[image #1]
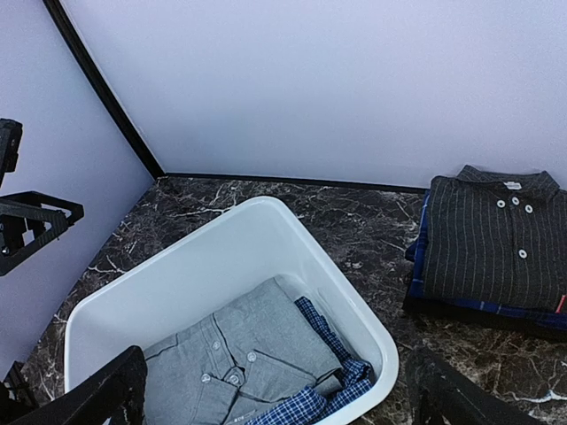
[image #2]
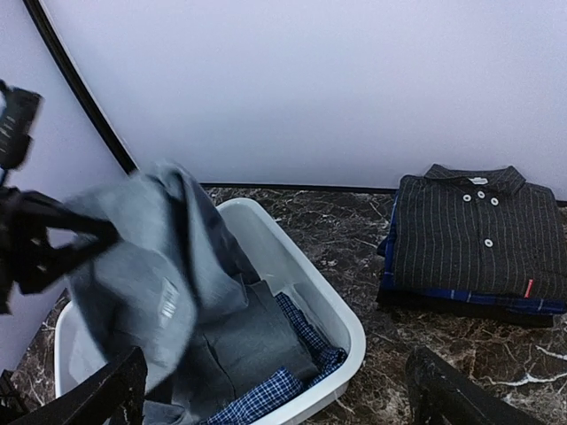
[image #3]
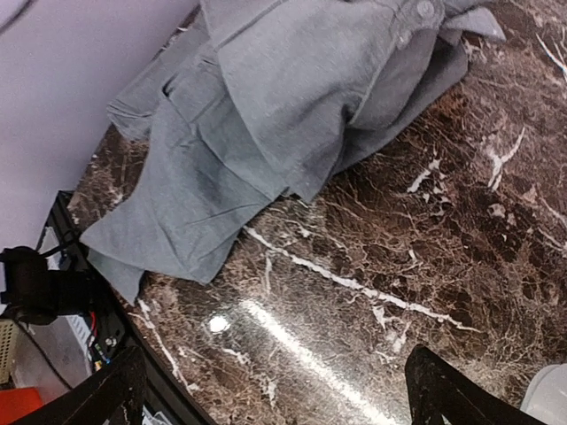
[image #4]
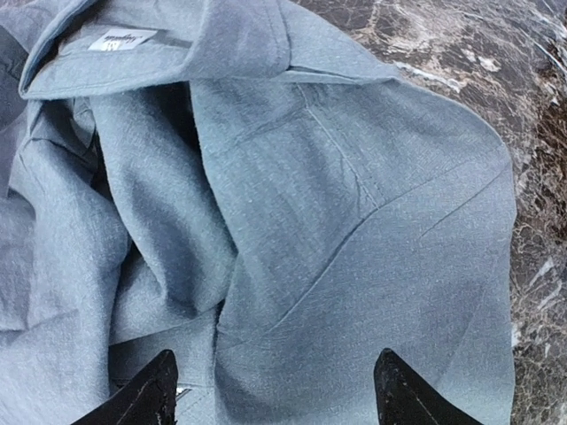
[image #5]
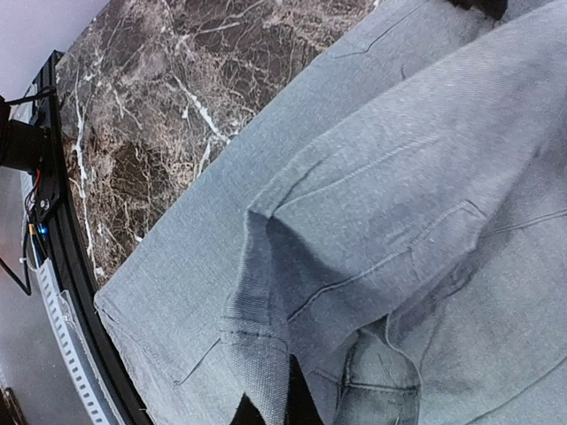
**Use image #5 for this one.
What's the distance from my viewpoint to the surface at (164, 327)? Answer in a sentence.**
Along the camera's viewing axis, the surface at (164, 327) is 0.220 meters out.

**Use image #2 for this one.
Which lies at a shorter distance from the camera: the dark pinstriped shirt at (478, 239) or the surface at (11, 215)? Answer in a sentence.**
Between the dark pinstriped shirt at (478, 239) and the surface at (11, 215), the one more in the foreground is the surface at (11, 215).

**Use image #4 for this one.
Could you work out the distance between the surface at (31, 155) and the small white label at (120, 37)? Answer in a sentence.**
distance from the surface at (31, 155) to the small white label at (120, 37) is roughly 0.076 meters

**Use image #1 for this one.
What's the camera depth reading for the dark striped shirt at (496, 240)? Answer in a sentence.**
Looking through the camera, the dark striped shirt at (496, 240) is about 0.300 meters away.

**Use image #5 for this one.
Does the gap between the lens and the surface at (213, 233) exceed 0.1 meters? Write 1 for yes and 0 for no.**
1

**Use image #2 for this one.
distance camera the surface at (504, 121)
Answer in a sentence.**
The surface at (504, 121) is at a depth of 0.383 meters.

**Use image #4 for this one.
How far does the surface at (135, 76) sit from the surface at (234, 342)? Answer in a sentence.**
The segment joining the surface at (234, 342) and the surface at (135, 76) has a length of 0.123 meters.

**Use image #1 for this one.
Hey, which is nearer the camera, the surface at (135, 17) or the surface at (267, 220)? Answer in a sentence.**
Comparing the surface at (135, 17) and the surface at (267, 220), the smaller distance from the camera belongs to the surface at (267, 220).

